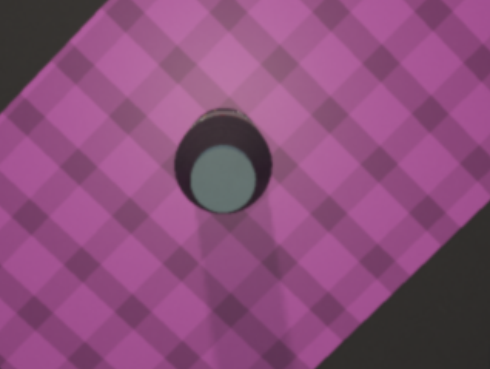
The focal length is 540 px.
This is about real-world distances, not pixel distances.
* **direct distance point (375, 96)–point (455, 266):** 143 mm
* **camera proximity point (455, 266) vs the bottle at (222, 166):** the bottle at (222, 166)
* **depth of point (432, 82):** 387 mm
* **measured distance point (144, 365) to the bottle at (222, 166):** 235 mm
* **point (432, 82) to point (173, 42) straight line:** 190 mm
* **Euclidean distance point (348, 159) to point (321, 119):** 36 mm
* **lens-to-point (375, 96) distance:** 388 mm
